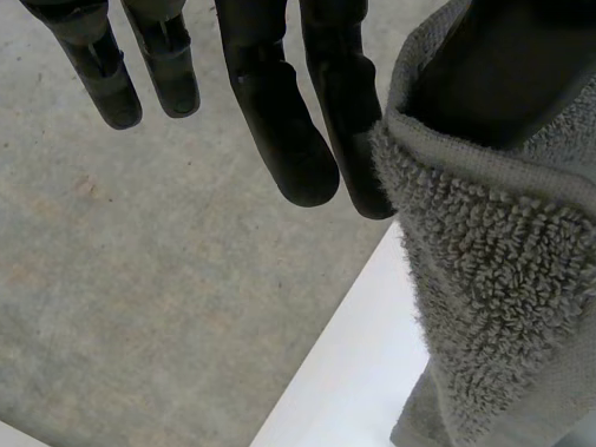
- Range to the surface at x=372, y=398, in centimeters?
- roughly 48.5 cm
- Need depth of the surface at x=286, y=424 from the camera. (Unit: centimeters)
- roughly 63.2 cm
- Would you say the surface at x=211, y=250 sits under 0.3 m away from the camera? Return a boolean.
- false
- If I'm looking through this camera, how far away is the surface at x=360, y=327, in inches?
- roughly 24.6 in
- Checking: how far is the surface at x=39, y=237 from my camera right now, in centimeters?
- roughly 64.0 cm
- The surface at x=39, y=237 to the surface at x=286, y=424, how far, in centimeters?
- roughly 42.4 cm
